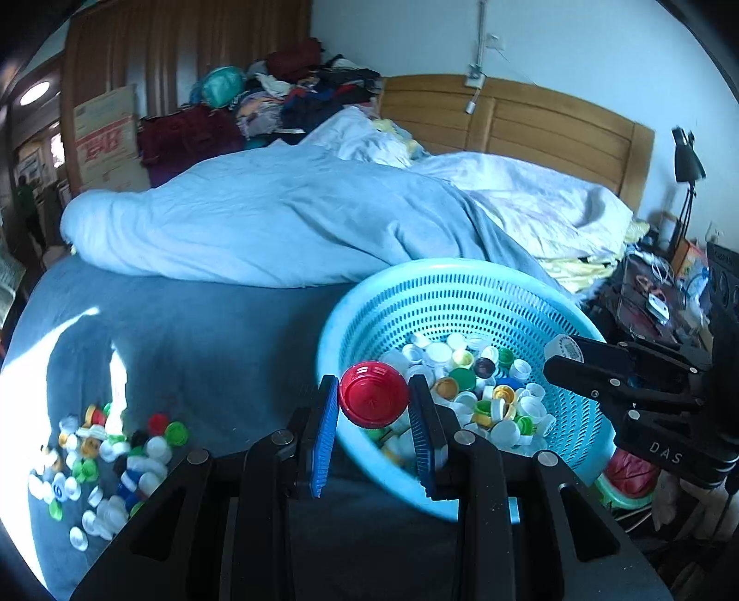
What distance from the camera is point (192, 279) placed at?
1.744 feet

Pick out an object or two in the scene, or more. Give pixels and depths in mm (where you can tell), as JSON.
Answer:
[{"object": "cluttered side table", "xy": [636, 304]}, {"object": "wooden headboard", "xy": [531, 120], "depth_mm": 804}, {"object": "rumpled pale blue duvet", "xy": [277, 222], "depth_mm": 606}, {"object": "red cap", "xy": [373, 393], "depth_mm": 116}, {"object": "light blue basket", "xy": [392, 291], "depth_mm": 379}, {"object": "cardboard box", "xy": [108, 134]}]

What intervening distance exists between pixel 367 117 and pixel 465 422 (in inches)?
55.91

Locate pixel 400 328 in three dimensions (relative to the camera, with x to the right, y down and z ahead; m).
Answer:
(0.044, 0.023, 0.409)

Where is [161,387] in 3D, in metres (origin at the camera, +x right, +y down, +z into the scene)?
(-0.313, 0.113, 0.330)

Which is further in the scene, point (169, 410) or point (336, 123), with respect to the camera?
point (336, 123)

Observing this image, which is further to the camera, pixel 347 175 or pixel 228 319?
pixel 347 175

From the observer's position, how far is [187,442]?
271mm

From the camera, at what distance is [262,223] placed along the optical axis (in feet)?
2.00

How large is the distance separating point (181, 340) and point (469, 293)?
1.583 ft

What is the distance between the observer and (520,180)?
70.0cm

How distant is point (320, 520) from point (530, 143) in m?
1.28

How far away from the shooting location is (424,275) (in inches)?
15.59

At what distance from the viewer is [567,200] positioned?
0.60 m

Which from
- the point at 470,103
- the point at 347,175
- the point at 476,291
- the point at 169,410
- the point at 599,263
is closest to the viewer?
the point at 169,410

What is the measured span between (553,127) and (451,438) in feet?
4.00

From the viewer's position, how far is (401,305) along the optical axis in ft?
1.31

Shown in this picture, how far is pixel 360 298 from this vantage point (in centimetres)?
34.1
